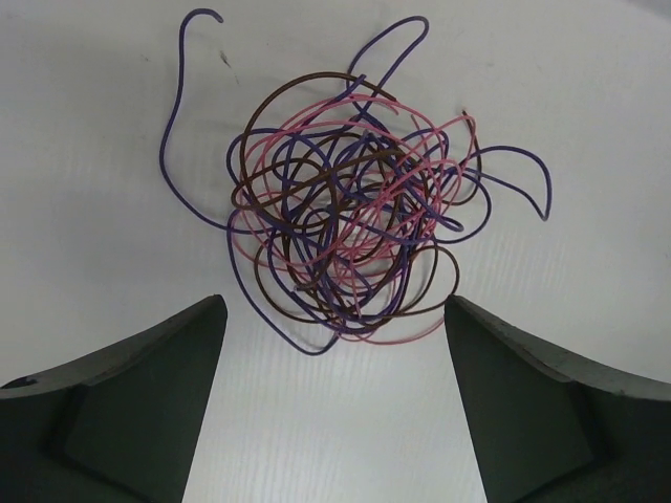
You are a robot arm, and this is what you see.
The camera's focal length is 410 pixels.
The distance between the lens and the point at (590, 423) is 6.3 centimeters.
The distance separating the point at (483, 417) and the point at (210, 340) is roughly 8.7 centimeters.
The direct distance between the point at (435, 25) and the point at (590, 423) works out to 19.4 centimeters.
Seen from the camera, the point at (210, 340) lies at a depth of 13.5 centimeters.
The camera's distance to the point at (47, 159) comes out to 17.5 centimeters.
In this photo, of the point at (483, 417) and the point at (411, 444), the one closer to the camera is the point at (483, 417).
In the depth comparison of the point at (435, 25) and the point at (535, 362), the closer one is the point at (535, 362).
